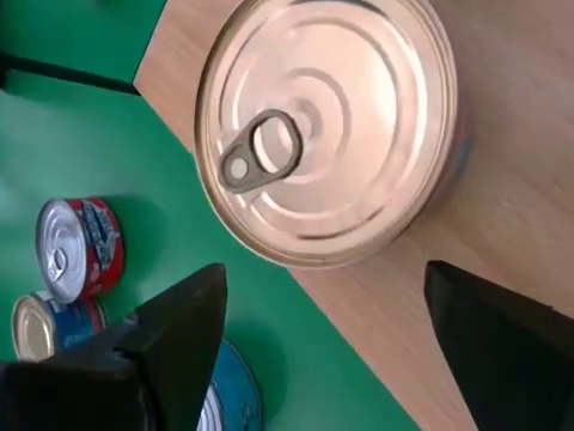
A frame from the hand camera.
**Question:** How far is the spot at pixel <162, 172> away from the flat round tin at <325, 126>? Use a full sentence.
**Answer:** The Euclidean distance from the spot at pixel <162, 172> to the flat round tin at <325, 126> measures 207 mm.

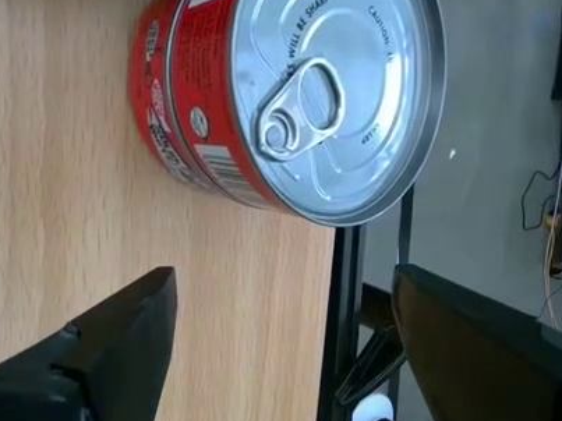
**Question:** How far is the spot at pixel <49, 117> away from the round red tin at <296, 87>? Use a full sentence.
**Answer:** The Euclidean distance from the spot at pixel <49, 117> to the round red tin at <296, 87> measures 82 mm.

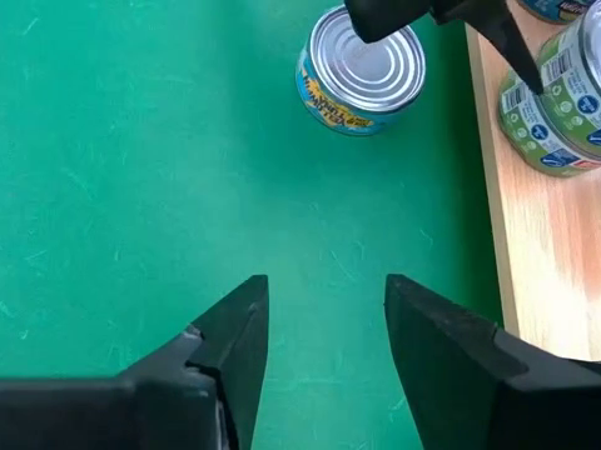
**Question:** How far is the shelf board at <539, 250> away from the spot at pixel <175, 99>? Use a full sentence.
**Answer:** The Euclidean distance from the shelf board at <539, 250> to the spot at pixel <175, 99> measures 249 mm.

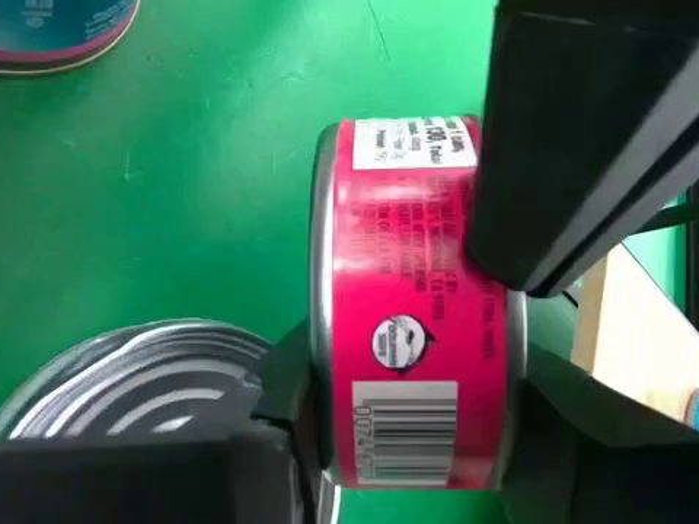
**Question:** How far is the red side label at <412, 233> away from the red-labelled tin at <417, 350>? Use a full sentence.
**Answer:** The Euclidean distance from the red side label at <412, 233> to the red-labelled tin at <417, 350> measures 19 mm.

